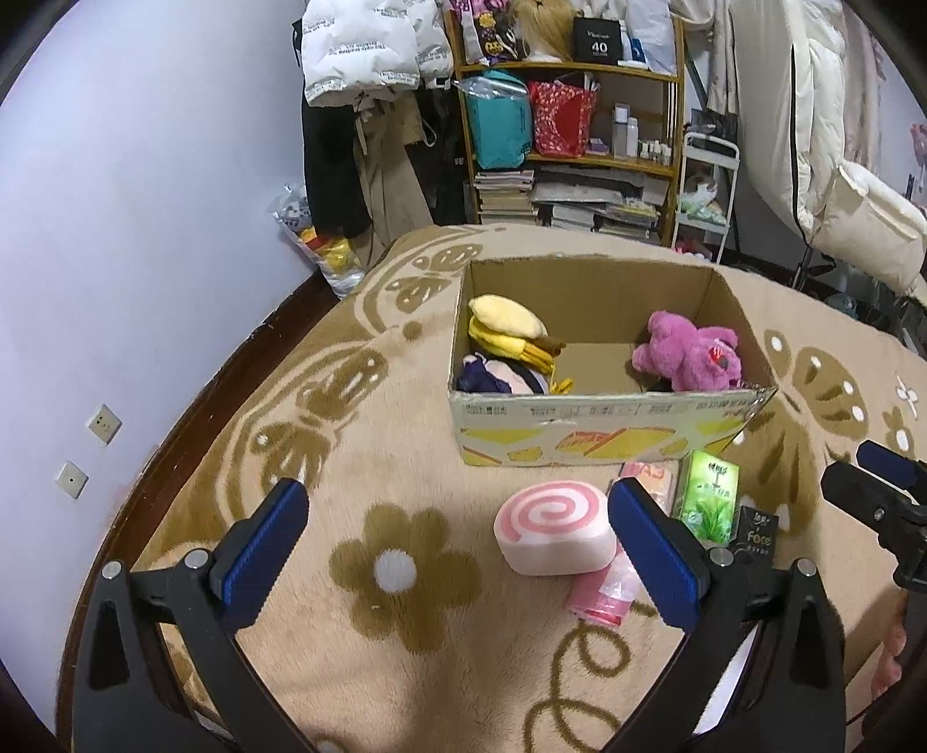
> If the yellow plush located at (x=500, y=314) is struck on the side facing toward the green pack, which way does it get knocked from the camera's view, left or right?
left
> If this image were rotated 180 degrees, on which side of the green pack would the yellow plush be, right or left?
right
> If you read the image row by row starting at the bottom edge, which of the yellow plush or the green pack comes up first?
the green pack
